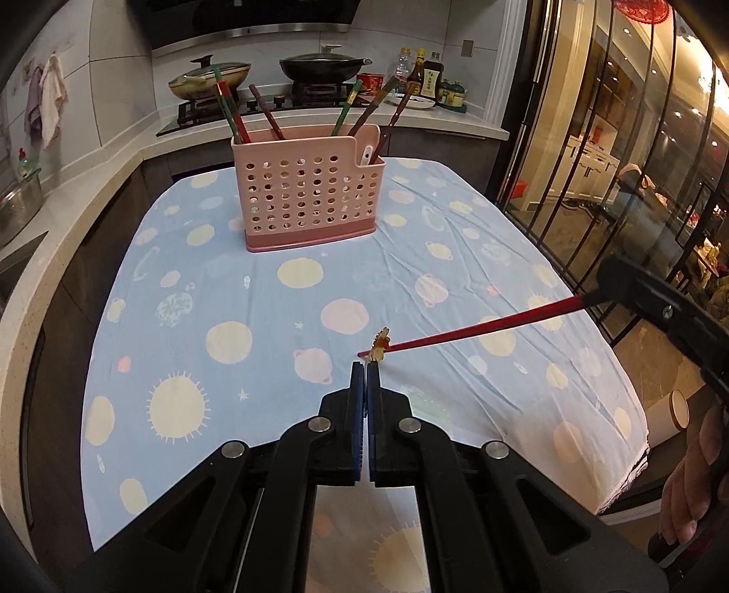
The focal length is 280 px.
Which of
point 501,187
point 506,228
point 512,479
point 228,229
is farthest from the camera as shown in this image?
point 501,187

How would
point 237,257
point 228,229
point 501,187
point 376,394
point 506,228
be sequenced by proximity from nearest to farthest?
1. point 376,394
2. point 237,257
3. point 228,229
4. point 506,228
5. point 501,187

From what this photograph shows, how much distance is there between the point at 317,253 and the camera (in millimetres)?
352

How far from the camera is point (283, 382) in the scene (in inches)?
9.15

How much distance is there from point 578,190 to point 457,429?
361.8 cm

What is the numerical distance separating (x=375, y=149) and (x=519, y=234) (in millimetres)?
305

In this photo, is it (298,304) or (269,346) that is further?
(298,304)

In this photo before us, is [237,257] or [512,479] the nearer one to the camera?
[512,479]

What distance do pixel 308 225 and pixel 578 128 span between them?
8.747 ft

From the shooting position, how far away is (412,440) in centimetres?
7.1

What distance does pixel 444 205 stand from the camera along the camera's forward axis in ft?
1.567

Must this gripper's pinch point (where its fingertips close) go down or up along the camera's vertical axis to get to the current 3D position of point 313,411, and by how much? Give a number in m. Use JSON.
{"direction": "down", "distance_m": 0.062}

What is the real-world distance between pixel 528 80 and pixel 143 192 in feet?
4.744

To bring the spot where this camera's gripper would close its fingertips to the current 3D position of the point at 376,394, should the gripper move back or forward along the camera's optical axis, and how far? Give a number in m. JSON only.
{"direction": "back", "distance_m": 0.034}

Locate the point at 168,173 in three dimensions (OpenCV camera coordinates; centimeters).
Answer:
(-59.3, -37.0, 63.4)

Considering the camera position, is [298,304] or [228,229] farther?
[228,229]

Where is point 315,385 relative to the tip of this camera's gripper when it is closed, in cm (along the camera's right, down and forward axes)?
(-4.3, 4.3, 10.4)

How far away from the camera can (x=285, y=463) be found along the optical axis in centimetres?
6.0

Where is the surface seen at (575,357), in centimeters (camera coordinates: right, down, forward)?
(26.8, 7.9, 27.8)

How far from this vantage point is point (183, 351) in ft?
0.770

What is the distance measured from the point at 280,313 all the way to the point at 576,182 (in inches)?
139.27

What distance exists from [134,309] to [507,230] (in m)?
0.590

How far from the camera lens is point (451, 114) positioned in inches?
36.57

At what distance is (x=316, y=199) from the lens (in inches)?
12.57

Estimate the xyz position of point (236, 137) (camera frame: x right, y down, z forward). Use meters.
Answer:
(-0.147, -0.181, 0.260)

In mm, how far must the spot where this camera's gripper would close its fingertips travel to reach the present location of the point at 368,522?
138

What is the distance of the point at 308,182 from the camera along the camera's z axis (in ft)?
0.983
